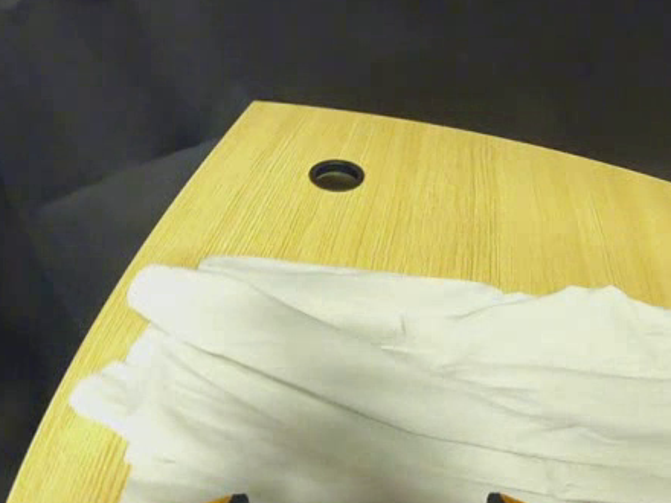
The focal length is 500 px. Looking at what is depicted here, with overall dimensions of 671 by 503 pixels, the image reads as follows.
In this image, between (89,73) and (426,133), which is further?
(426,133)

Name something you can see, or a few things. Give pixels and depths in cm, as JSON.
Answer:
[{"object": "pale wooden desk", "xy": [462, 203], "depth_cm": 46.6}, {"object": "white trousers", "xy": [491, 416], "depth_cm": 27.7}]

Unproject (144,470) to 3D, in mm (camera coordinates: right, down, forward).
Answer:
(-118, 145, 250)

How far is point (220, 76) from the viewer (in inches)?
21.28

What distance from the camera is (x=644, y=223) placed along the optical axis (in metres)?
0.465

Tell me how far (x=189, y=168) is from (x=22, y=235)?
0.233 m

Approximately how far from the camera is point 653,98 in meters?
0.435

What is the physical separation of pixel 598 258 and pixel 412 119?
0.287m

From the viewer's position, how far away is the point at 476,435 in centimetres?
26.9

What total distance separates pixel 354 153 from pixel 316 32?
0.159 m

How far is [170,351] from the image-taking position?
1.036 ft

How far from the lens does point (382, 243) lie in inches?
16.47

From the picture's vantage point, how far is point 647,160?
0.507 meters

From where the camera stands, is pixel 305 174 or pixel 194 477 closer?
pixel 194 477

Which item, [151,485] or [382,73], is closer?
[151,485]

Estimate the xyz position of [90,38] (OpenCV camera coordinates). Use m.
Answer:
(-0.260, -0.262, 0.426)

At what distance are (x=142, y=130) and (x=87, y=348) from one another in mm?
328

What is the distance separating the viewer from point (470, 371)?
0.312 metres
